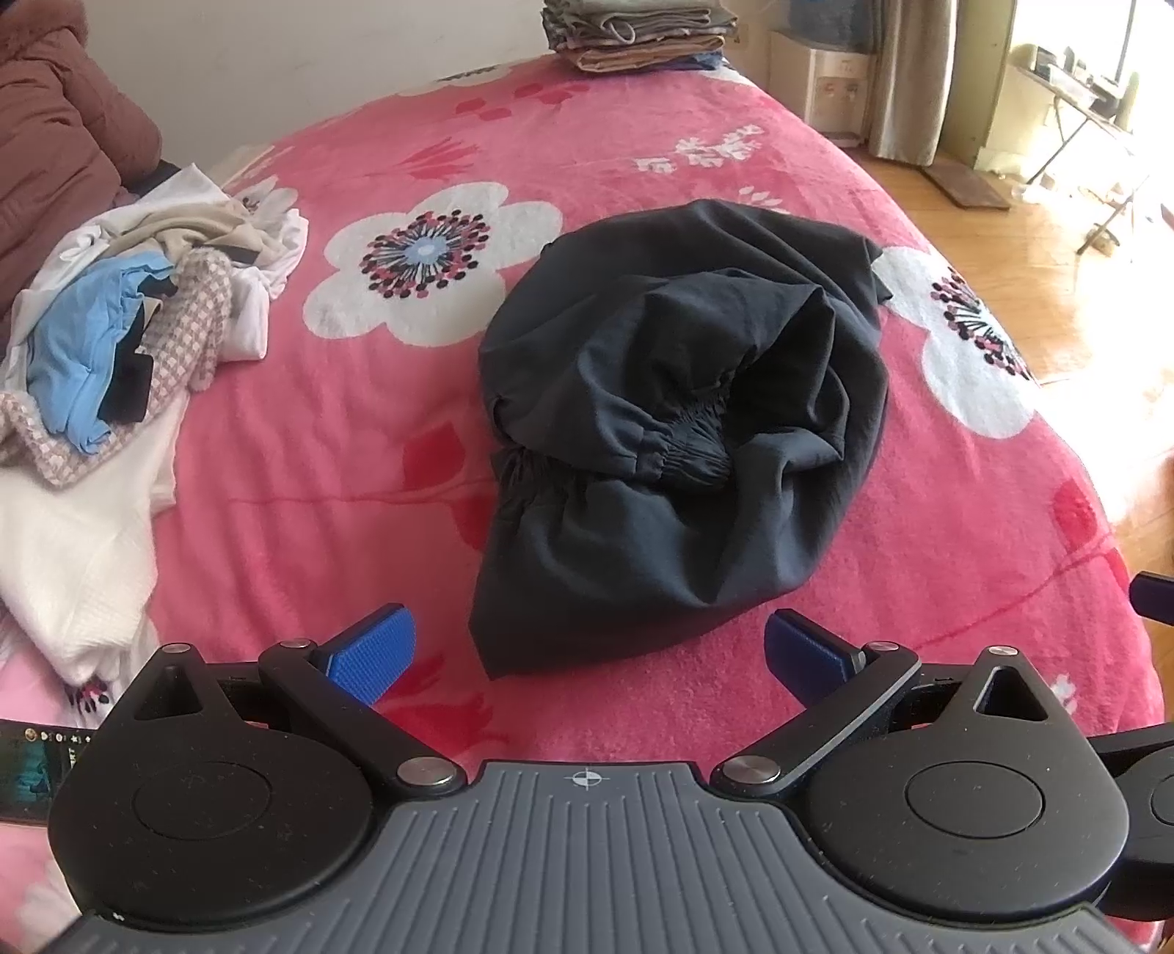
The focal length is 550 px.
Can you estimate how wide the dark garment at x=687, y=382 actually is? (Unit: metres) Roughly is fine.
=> ~0.22 m.
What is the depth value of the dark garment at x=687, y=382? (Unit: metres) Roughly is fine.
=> ~0.28 m.
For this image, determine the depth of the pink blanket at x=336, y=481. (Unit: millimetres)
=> ~330 mm.
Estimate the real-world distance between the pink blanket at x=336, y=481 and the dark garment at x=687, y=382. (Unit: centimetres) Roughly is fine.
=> ~23 cm.
